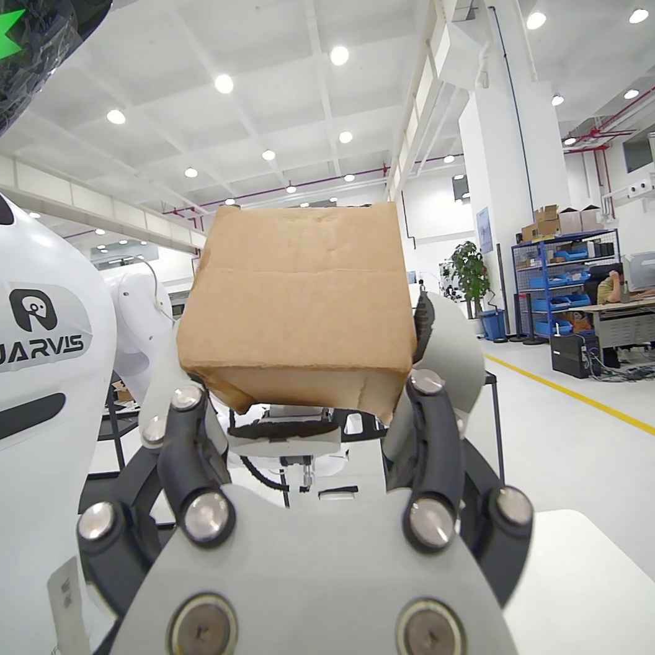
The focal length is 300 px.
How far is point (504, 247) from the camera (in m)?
4.06
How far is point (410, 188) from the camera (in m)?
6.84
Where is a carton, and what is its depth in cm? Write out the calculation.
Position in the image: (300, 310)
Opposite edges: (182, 316), (411, 312)
Size in the image = √((411 - 182)² + (316 - 312)²) = 229 px
Actual size ≈ 8.0 cm
Depth = focal length · actual size / size in the image = 300 · 8.0 / 229 = 10.5 cm
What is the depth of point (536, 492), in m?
1.62
